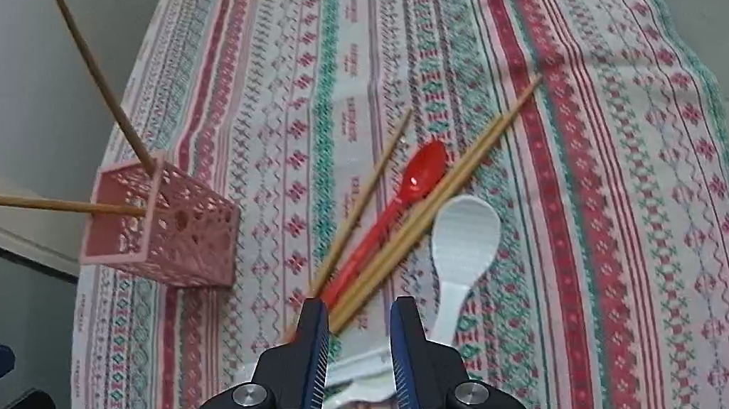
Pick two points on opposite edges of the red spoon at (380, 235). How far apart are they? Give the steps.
Physical span ~ 12.3 cm
Opposite edges: (345, 289), (443, 143)
Span in pixels = sqrt((443 - 345)**2 + (289 - 143)**2) = 176 px
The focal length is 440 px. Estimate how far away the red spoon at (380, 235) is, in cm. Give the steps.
Distance from the camera = focal length * physical span / span in pixels = 440 * 12.3 / 176 = 30.8 cm
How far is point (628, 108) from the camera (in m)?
0.272
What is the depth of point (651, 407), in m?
0.200
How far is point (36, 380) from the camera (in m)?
0.393
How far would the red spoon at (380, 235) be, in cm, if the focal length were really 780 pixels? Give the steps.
Distance from the camera = focal length * physical span / span in pixels = 780 * 12.3 / 176 = 54.5 cm
